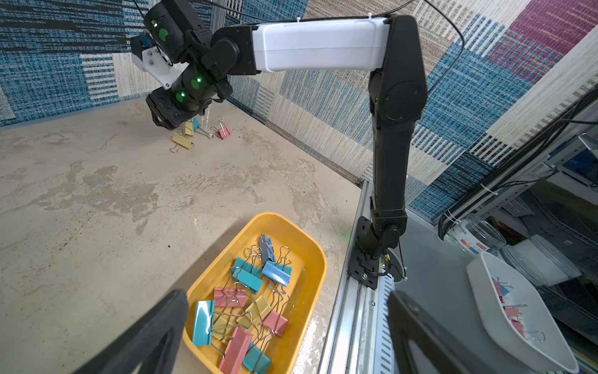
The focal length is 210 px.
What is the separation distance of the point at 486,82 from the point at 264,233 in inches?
25.21

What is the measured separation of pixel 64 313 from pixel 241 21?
0.817m

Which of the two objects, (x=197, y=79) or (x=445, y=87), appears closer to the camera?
(x=197, y=79)

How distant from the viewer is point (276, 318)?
334 millimetres

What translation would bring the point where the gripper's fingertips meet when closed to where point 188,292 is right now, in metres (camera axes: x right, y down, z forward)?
(-0.132, 0.086, 0.180)

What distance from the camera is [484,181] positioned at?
61.2 cm

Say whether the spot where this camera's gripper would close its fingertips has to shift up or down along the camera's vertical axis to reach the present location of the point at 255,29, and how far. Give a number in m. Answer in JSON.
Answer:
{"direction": "up", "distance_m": 0.246}

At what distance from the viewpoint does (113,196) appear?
0.391 m

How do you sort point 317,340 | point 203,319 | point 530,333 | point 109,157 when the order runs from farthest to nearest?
1. point 530,333
2. point 109,157
3. point 317,340
4. point 203,319

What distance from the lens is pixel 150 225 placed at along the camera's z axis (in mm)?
382

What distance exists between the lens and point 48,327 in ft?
0.832

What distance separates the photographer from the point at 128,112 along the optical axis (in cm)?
55.5

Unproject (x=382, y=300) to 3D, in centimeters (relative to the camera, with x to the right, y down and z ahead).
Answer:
(20.3, 24.3, 45.2)

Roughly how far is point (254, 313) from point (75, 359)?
0.692 ft

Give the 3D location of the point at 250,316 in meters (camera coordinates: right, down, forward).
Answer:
(-0.058, 0.190, 0.313)

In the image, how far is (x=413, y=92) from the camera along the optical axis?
303 mm

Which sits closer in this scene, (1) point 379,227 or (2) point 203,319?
(2) point 203,319

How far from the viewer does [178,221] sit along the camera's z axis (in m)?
0.407

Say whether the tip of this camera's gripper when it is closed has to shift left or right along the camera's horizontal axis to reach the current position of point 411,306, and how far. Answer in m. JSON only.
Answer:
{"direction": "right", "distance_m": 0.047}

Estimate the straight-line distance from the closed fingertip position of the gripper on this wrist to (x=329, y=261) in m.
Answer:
0.408

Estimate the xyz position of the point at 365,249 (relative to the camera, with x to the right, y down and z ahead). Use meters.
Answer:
(0.187, 0.156, 0.512)

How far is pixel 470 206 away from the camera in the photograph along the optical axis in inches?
25.50

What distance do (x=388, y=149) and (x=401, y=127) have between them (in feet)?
0.136

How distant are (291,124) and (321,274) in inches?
22.22

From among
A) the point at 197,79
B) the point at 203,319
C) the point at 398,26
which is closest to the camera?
the point at 398,26

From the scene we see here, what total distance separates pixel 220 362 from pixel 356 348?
0.761 ft

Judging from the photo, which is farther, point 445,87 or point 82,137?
point 445,87
